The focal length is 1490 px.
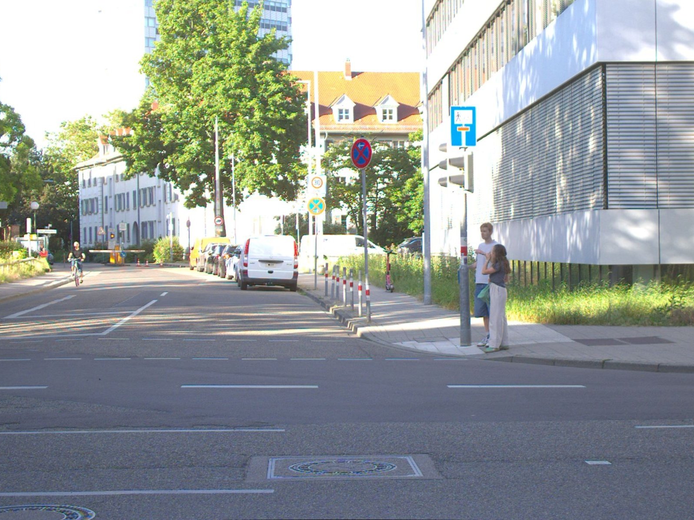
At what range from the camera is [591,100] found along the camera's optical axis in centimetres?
3429

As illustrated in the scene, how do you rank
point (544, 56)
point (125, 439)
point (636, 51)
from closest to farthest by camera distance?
1. point (125, 439)
2. point (636, 51)
3. point (544, 56)

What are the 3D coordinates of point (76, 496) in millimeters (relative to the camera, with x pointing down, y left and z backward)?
(1421, 1630, -8965)

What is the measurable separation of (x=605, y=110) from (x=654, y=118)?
1466mm

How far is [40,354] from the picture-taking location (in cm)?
2152

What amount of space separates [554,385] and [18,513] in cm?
934

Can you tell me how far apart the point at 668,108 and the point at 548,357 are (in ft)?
41.1

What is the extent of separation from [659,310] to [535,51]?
1921 cm

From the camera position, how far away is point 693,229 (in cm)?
3141

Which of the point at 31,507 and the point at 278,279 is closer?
the point at 31,507

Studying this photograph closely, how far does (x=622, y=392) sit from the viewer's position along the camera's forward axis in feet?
52.6

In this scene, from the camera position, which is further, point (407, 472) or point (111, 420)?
point (111, 420)

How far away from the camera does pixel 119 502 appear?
350 inches

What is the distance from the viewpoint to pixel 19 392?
51.5 feet

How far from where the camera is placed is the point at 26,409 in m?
14.0

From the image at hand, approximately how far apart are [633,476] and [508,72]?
4121cm

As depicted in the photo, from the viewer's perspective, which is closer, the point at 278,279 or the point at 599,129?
the point at 599,129

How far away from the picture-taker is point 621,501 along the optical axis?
8.72m

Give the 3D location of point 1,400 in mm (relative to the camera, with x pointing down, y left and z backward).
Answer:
(1404, 3472, -14938)

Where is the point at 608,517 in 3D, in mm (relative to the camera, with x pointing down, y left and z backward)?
(1429, -1460, -8319)

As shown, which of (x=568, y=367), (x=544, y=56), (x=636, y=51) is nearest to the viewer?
(x=568, y=367)

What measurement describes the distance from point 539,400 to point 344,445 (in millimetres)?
3914

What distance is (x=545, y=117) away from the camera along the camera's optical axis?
41.3 metres
